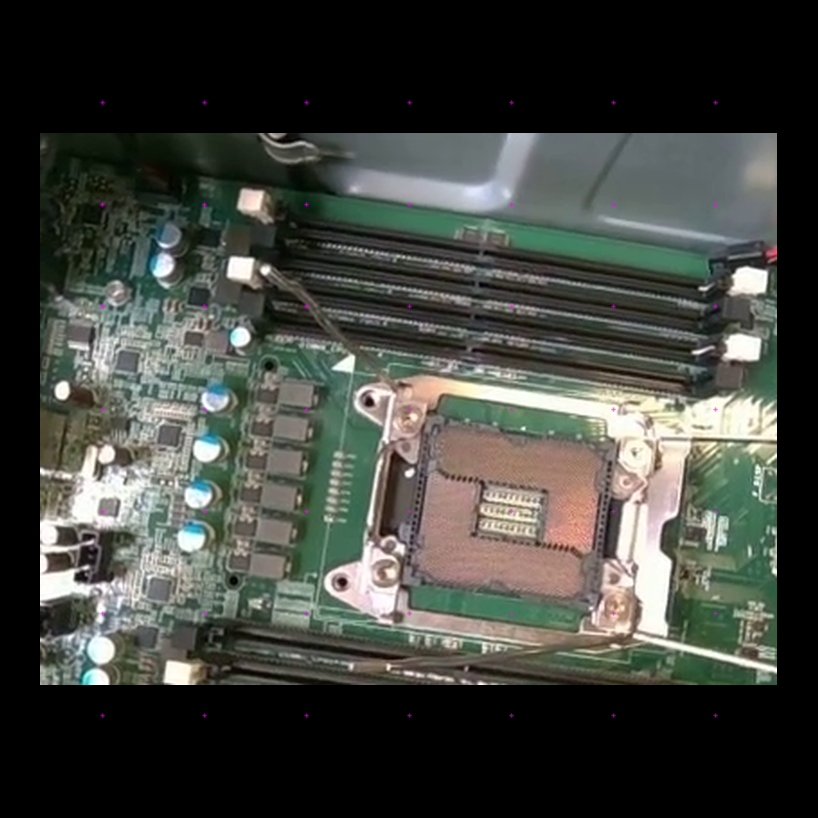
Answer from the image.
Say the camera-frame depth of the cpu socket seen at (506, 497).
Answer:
21.6 cm
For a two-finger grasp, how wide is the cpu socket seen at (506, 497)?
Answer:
8.5 cm
